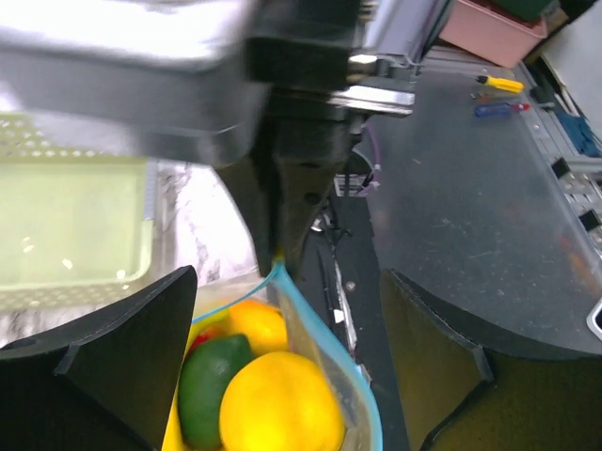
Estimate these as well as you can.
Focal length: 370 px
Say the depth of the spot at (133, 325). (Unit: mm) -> 94 mm from the camera.
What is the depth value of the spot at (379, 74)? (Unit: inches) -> 4.4 in or so.
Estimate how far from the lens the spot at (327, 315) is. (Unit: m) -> The spot at (327, 315) sits about 0.448 m away.
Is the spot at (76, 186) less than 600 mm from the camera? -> Yes.
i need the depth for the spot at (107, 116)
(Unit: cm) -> It's about 6.1 cm away.
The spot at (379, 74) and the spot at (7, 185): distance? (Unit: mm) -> Approximately 506 mm.
